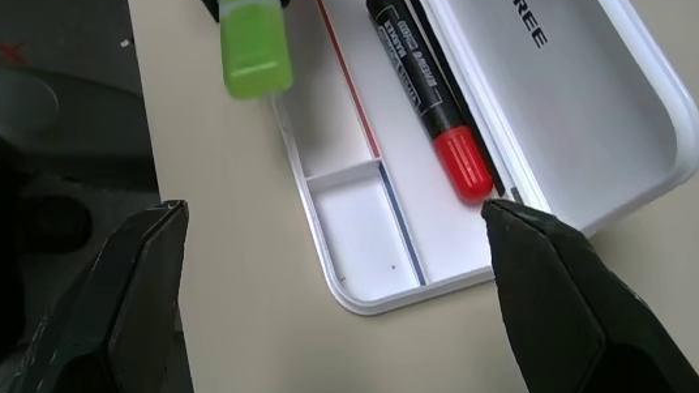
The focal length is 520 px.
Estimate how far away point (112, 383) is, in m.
0.078
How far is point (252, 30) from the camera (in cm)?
17.9
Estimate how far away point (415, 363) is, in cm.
21.2
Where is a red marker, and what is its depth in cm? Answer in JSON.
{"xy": [415, 64], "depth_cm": 24.8}
